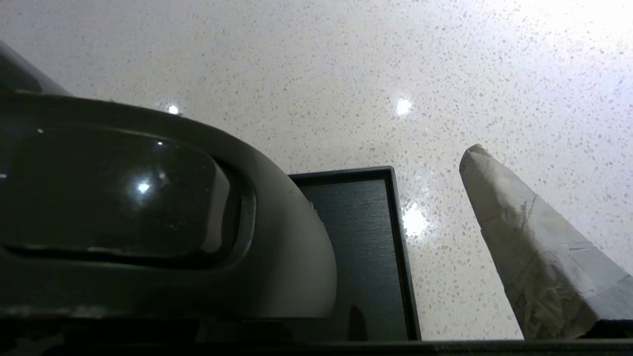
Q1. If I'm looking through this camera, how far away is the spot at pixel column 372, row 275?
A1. Close to 9.8 inches.

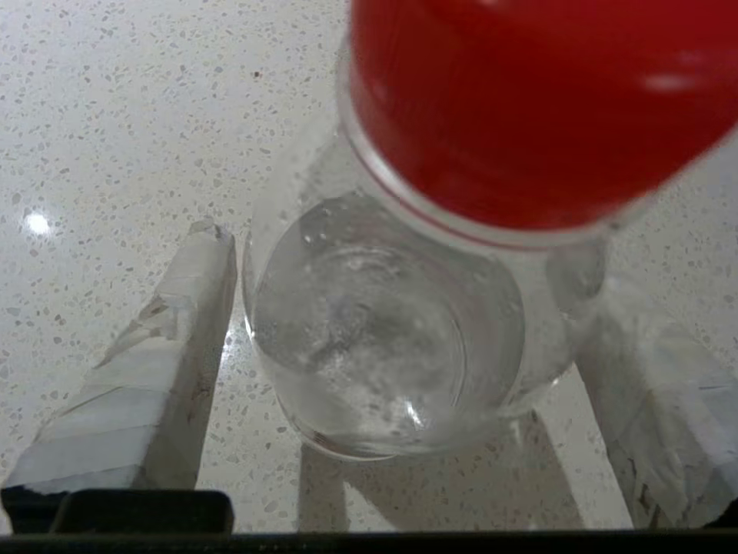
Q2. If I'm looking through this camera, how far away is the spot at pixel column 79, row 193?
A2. Close to 8.9 inches.

